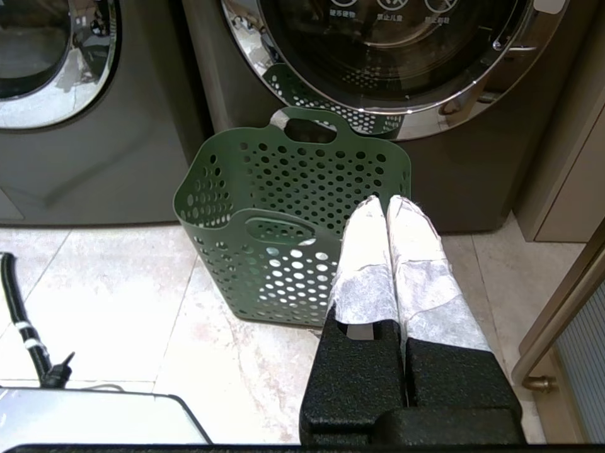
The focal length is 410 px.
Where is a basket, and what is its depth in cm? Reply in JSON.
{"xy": [272, 189], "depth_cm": 86.5}
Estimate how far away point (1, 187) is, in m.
0.89
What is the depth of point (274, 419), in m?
0.70
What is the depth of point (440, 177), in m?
0.86
